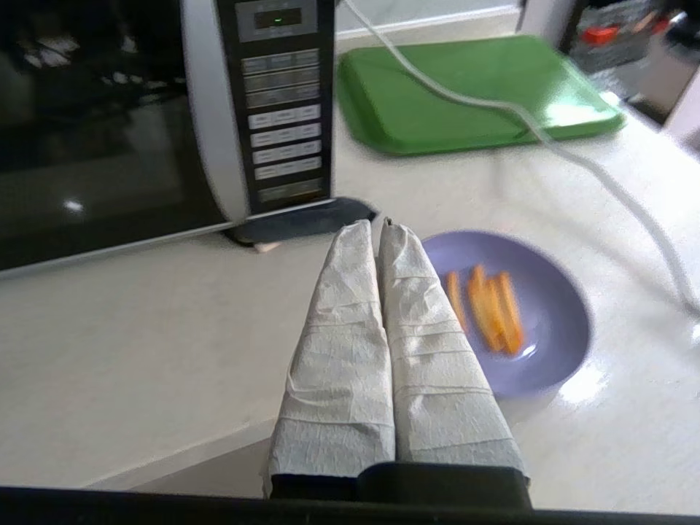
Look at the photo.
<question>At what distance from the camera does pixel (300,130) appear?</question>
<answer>Around 44.0 centimetres.</answer>
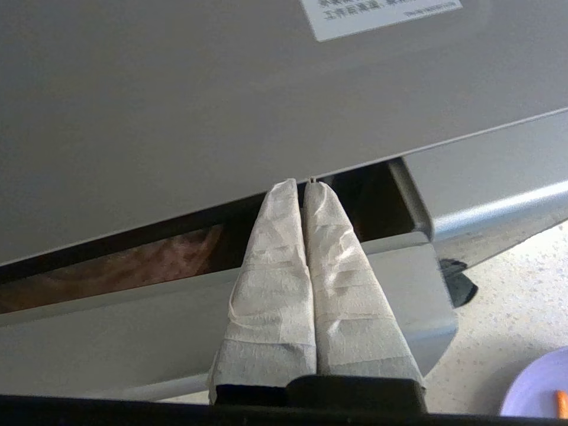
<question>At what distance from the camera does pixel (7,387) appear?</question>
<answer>Around 10.7 centimetres.</answer>
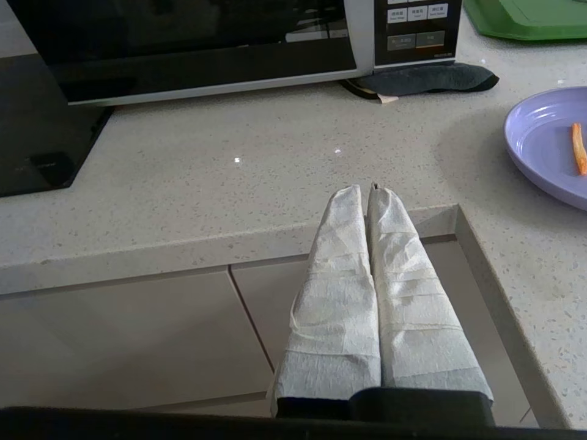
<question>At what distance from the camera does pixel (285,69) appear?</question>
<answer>Around 46.7 centimetres.</answer>
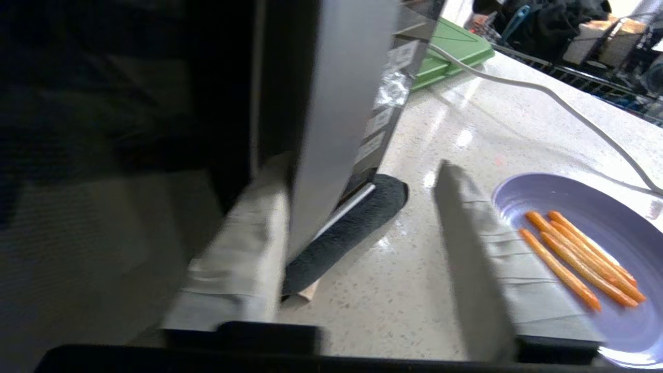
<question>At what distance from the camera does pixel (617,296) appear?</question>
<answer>Around 28.0 centimetres.</answer>
